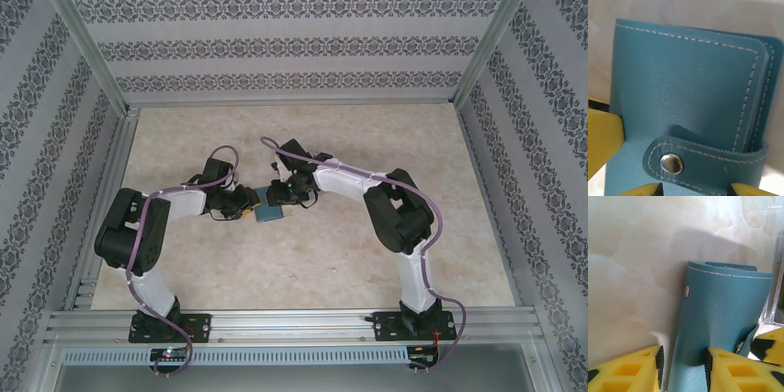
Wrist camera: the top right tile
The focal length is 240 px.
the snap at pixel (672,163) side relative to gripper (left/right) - left
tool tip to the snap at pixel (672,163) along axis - 0.013 meters
